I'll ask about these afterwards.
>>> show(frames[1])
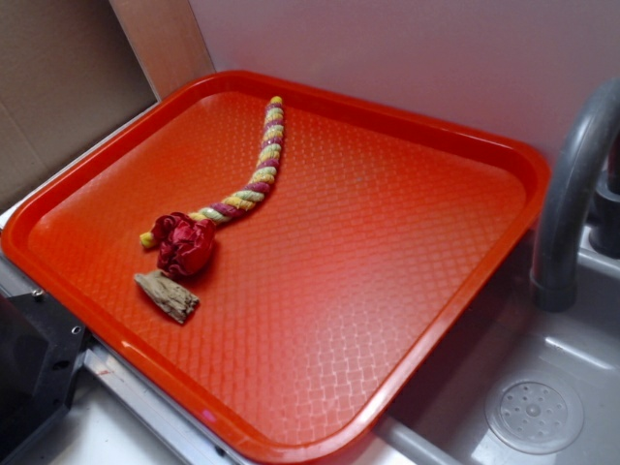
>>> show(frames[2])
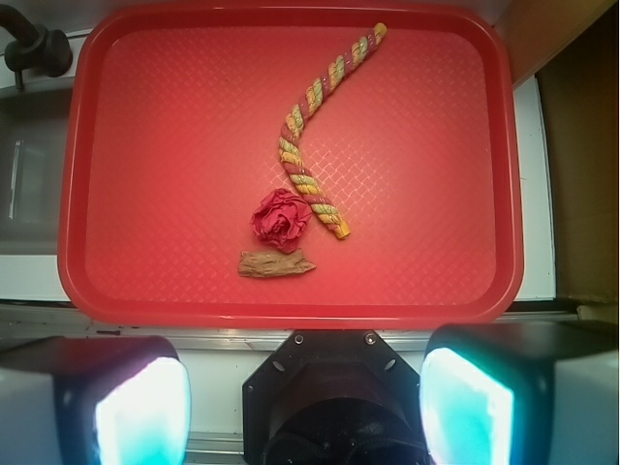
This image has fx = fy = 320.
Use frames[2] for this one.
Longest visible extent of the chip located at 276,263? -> 6.2 cm or so.
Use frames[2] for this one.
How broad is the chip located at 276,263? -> Approximately 2.1 cm.
